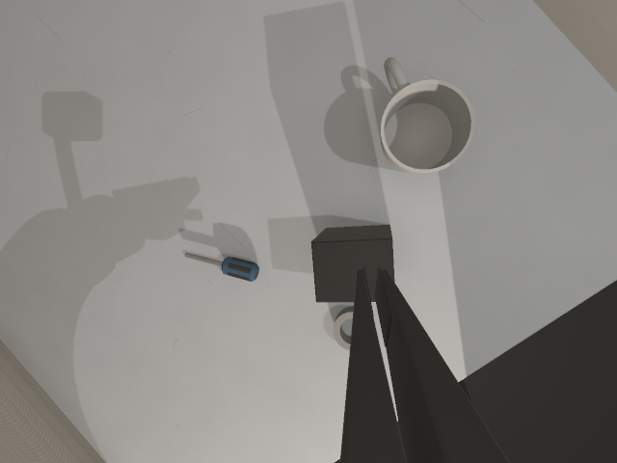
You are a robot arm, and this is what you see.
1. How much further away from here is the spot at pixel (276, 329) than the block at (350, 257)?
5.0 inches
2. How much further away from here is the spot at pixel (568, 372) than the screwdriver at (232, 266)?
33.5 inches
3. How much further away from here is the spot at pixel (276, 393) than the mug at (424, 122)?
3.5 inches
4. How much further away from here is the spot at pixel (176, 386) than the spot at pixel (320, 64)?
4.1 inches
